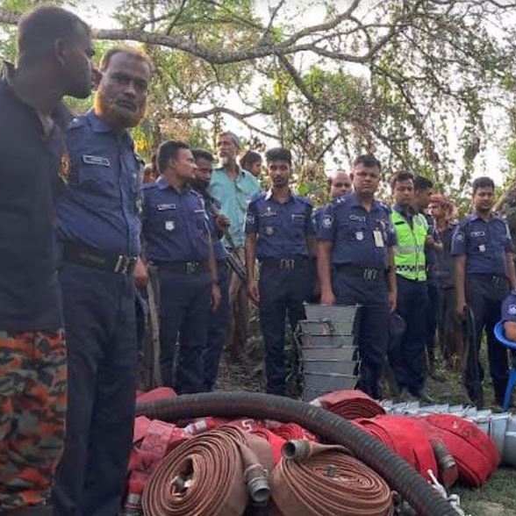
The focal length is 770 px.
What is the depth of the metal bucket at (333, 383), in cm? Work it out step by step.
Opposite edges: (302, 382), (356, 382)
True size ≈ 36.2 cm
Apparent size = 356 − 302 = 54 px
Distance from the camera = focal length × true size ÷ apparent size = 770 × 36.2 ÷ 54 = 516.2 cm
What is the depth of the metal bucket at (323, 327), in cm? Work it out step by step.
Opposite edges: (300, 327), (353, 328)
True size ≈ 36.5 cm
Apparent size = √((353 − 300)² + (328 − 327)²) = 53 px
Distance from the camera = focal length × true size ÷ apparent size = 770 × 36.5 ÷ 53 = 530.3 cm
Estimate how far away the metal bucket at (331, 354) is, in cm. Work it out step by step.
Opposite edges: (301, 355), (354, 353)
True size ≈ 36.1 cm
Apparent size = √((354 − 301)² + (355 − 353)²) = 53 px
Distance from the camera = focal length × true size ÷ apparent size = 770 × 36.1 ÷ 53 = 524.5 cm
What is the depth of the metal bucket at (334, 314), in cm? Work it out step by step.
Opposite edges: (305, 312), (355, 314)
True size ≈ 34.2 cm
Apparent size = √((355 − 305)² + (314 − 312)²) = 50 px
Distance from the camera = focal length × true size ÷ apparent size = 770 × 34.2 ÷ 50 = 526.7 cm
